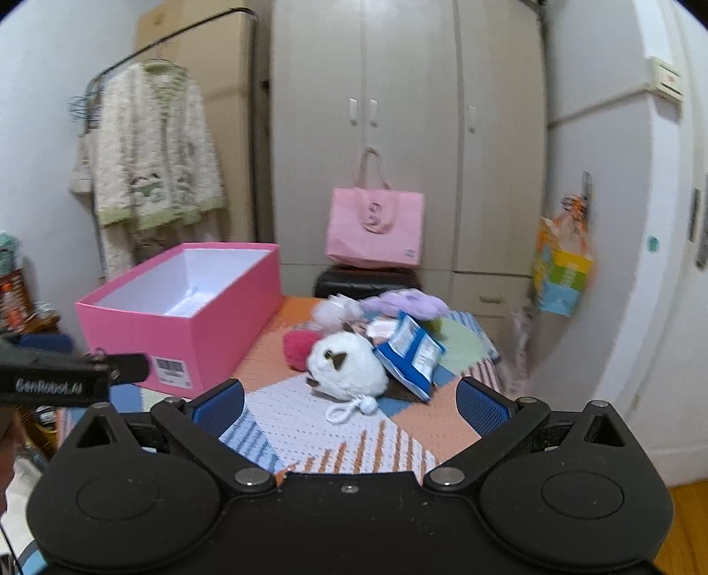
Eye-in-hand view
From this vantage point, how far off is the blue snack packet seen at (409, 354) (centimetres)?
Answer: 37.5cm
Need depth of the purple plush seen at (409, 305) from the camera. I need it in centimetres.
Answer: 44.4cm
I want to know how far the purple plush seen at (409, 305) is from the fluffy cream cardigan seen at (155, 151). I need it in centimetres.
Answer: 105.7cm
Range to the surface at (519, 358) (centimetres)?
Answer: 116.2cm
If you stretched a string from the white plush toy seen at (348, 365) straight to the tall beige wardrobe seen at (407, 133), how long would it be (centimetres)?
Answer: 100.8cm
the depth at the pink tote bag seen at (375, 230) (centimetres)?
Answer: 108.9cm
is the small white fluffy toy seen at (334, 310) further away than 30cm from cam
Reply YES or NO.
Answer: YES
